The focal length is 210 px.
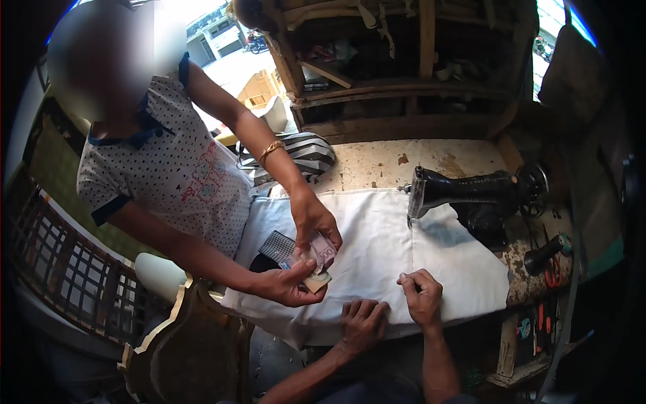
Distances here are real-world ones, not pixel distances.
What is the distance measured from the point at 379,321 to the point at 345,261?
6.75 inches

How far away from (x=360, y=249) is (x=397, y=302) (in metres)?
0.157

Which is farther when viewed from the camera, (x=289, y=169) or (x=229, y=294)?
(x=229, y=294)

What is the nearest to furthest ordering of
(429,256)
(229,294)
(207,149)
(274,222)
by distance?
(207,149)
(429,256)
(229,294)
(274,222)

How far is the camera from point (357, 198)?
1.872 feet

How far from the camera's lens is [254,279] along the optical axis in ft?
0.993

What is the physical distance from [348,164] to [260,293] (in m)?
0.494

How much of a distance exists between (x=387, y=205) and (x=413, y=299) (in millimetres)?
267

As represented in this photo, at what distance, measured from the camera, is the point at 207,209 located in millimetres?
464

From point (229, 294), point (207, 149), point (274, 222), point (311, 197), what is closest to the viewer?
point (311, 197)

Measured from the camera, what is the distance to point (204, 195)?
16.38 inches

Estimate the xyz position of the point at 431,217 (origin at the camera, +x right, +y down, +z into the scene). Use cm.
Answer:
(29.0, 2.9, 48.6)

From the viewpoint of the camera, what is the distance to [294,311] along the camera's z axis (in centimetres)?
43.5

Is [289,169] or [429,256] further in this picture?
[429,256]

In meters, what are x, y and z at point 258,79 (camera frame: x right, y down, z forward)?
(-0.891, -1.811, 2.449)

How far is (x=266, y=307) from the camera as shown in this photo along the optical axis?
464mm

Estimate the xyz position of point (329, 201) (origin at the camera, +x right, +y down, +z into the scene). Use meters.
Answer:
(0.026, -0.017, 0.590)

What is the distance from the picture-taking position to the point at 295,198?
32.8 cm

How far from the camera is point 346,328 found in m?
0.374

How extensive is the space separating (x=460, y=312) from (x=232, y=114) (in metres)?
0.650

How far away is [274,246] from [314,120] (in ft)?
1.763

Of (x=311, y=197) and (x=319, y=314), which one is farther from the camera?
(x=319, y=314)

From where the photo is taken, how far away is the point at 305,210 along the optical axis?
322 millimetres
